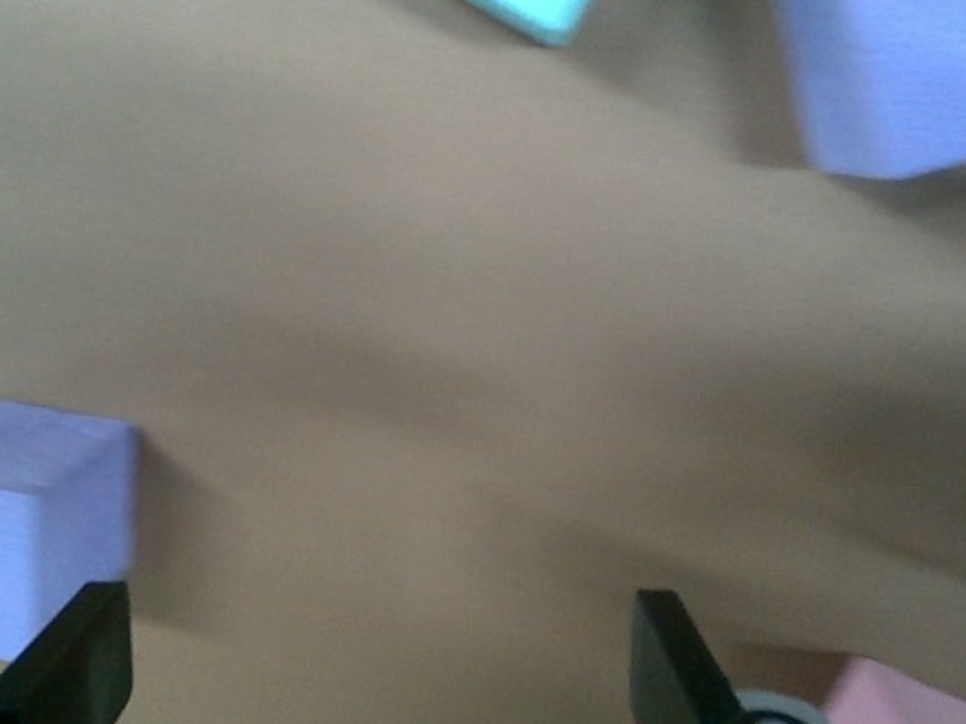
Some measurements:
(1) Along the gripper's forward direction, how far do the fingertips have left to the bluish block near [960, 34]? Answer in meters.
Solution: 0.04
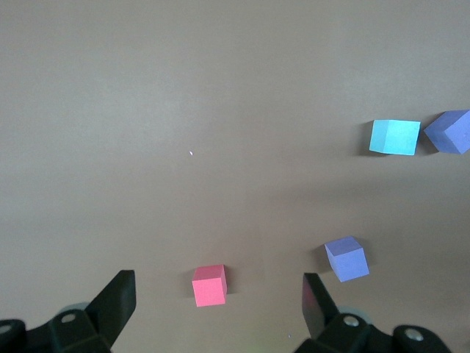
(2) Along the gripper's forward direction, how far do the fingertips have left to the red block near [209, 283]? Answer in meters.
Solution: 0.40
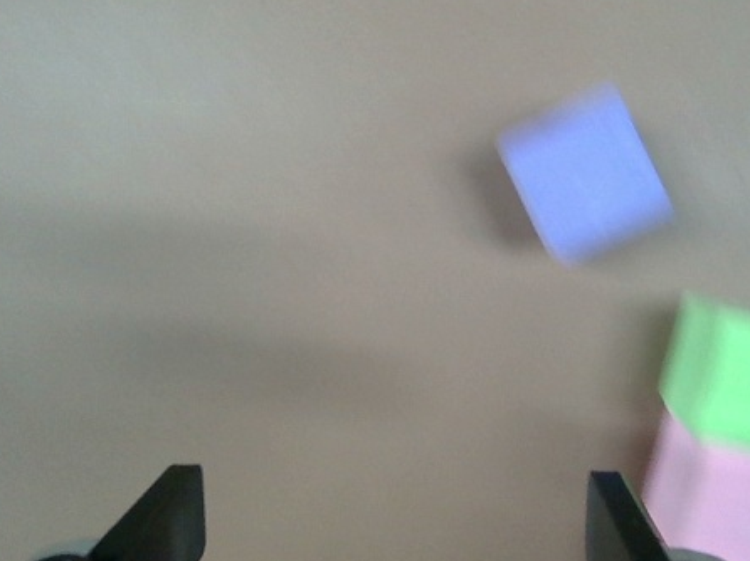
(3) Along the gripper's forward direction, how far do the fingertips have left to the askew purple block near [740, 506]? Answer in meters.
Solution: 0.14
